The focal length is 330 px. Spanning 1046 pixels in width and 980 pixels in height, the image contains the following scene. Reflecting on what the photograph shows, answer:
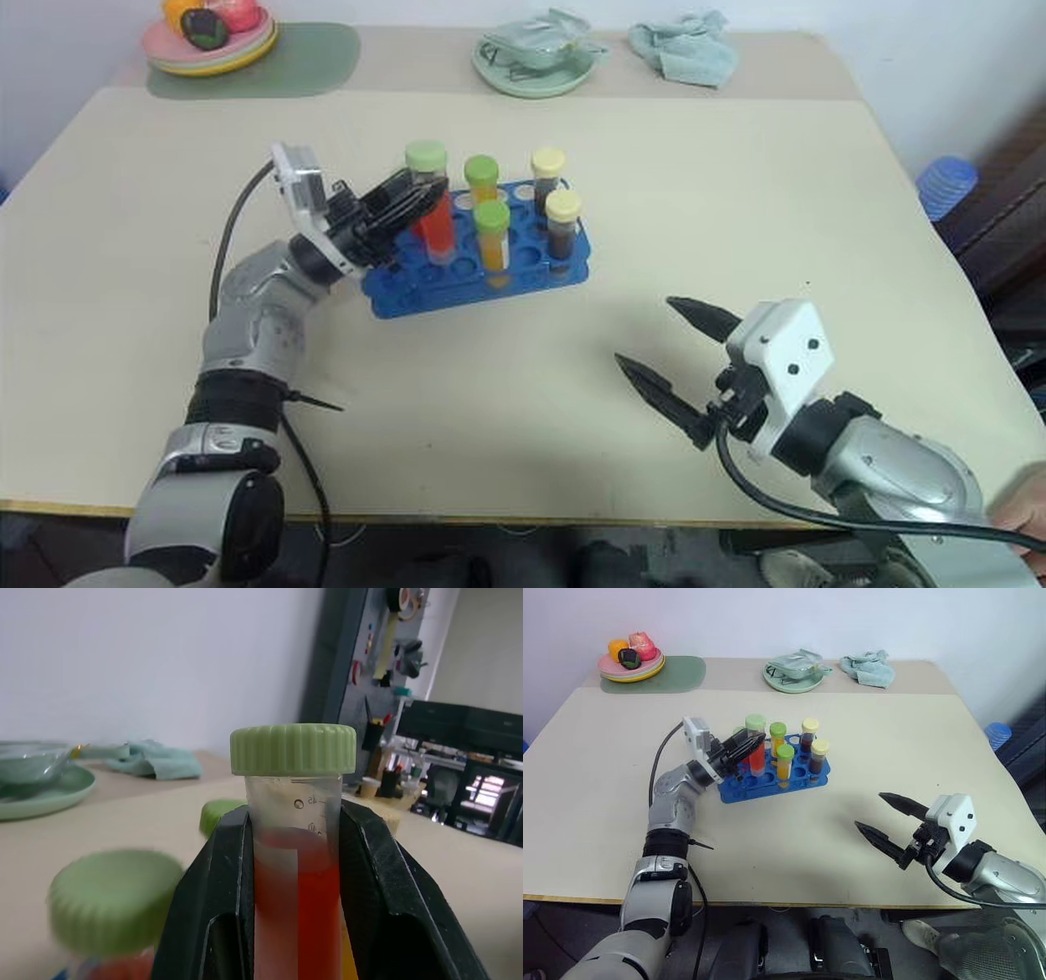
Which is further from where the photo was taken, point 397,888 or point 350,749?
point 350,749

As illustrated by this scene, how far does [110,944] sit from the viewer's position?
0.08 metres

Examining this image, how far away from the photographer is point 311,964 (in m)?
0.09

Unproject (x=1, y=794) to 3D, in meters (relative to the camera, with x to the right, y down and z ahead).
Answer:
(-0.313, 0.013, 0.390)

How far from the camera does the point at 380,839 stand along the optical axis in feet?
0.24

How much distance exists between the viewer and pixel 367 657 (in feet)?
3.86

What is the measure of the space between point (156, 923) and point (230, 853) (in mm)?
33

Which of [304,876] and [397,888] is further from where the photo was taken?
[304,876]

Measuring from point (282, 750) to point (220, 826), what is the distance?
0.081ft

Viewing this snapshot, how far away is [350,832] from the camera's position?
8.0cm

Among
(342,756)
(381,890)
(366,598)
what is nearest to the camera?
(381,890)

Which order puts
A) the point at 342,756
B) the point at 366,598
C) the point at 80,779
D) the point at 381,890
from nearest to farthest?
the point at 381,890 → the point at 342,756 → the point at 80,779 → the point at 366,598

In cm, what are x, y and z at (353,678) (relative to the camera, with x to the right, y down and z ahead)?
(31.7, -36.4, 113.2)

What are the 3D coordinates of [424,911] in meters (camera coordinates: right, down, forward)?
(0.029, 0.023, 0.058)

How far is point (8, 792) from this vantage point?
39.9cm

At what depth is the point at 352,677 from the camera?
1128 mm

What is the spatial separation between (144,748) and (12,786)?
0.28 meters

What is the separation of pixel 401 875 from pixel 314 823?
25 millimetres

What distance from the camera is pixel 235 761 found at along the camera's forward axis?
0.09 meters

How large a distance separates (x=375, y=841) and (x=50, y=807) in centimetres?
41.7

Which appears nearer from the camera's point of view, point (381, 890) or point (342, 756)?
point (381, 890)

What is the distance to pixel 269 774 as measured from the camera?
8.2 centimetres
